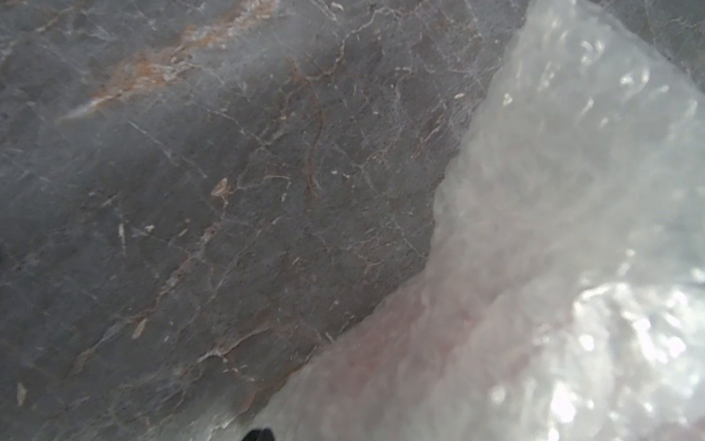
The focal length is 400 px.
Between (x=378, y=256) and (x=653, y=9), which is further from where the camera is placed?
(x=653, y=9)

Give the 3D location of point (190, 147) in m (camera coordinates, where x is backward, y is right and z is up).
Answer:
(-0.130, -0.050, 0.021)

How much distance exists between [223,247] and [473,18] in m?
0.13

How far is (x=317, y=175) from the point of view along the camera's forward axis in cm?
14.1

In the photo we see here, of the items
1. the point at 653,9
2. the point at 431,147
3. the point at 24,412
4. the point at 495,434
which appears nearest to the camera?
the point at 495,434

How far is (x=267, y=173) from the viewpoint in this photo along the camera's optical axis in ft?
0.45

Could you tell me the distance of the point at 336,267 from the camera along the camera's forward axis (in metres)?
0.14

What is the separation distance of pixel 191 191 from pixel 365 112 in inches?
2.53

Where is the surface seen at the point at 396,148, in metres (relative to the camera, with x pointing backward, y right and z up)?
(-0.150, 0.017, 0.025)

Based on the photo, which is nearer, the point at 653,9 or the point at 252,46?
the point at 252,46

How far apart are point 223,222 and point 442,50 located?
101 millimetres

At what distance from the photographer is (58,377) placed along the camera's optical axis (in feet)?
0.39

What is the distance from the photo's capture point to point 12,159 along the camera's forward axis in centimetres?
11.7

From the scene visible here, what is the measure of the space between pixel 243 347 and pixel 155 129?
0.07 meters

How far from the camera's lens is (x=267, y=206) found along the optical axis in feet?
0.45

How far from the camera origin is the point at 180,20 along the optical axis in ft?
0.43

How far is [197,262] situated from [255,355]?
1.34 inches

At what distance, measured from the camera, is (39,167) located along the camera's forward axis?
11.9 centimetres

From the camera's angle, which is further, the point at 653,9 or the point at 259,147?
the point at 653,9

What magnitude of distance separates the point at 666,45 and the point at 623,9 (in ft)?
0.10

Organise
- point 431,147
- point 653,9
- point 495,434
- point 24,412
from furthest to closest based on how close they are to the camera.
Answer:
point 653,9 > point 431,147 > point 24,412 > point 495,434

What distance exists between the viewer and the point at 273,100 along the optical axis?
0.14 meters

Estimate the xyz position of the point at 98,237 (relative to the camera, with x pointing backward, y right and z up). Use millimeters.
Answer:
(-122, -74, -5)
